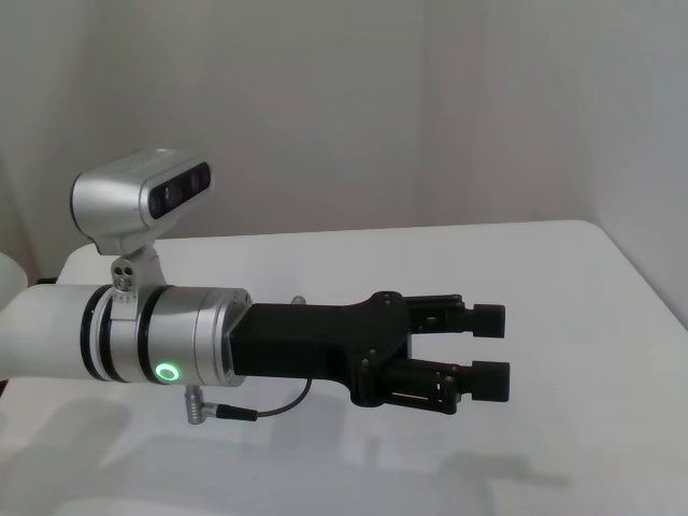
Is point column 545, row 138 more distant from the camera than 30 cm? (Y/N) Y
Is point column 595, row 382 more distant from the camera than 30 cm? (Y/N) Y
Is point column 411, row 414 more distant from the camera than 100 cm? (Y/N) N
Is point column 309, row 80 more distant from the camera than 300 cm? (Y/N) N
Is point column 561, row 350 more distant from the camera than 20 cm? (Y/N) Y
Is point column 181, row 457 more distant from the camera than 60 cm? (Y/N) N
